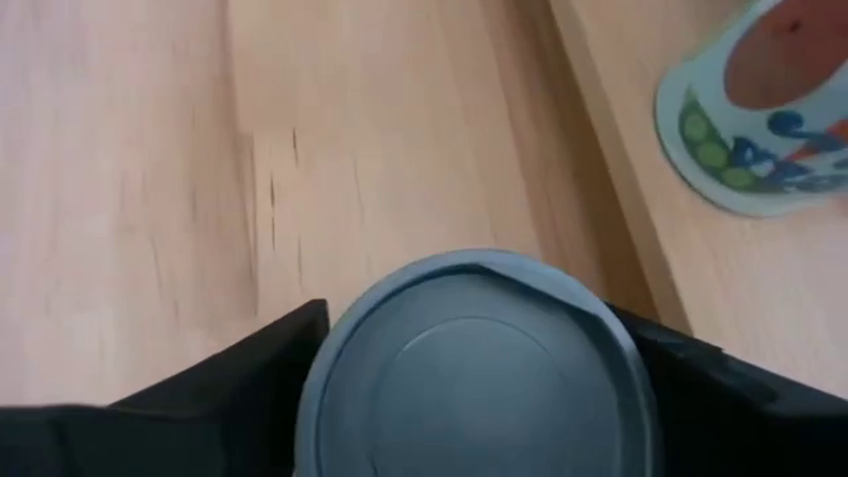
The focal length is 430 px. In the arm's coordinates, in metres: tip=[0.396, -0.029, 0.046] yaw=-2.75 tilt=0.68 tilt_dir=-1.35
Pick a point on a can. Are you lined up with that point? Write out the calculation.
Can: pixel (473, 365)
Spot straight below the gripper: (462, 312)
Gap right in the picture ≈ -0.003 m
Gap up in the picture ≈ -0.014 m
Picture right, in the arm's axes = (cos(yaw), sin(yaw)) = (cos(-2.75), sin(-2.75)) = (-0.924, -0.382)
Picture up, in the arm's axes = (-sin(yaw), cos(yaw)) = (0.382, -0.924)
Move = gap right · picture right + gap up · picture up = -0.003 · (-0.924, -0.382) + (-0.014) · (0.382, -0.924) = (-0.003, 0.014) m
New position = tip + move = (0.396, -0.029) + (-0.003, 0.014) = (0.393, -0.015) m
Length of the move = √((-0.003)² + 0.014²) = 0.014 m
Lined up (within 0.02 m)? 0.014 < 0.02, so yes
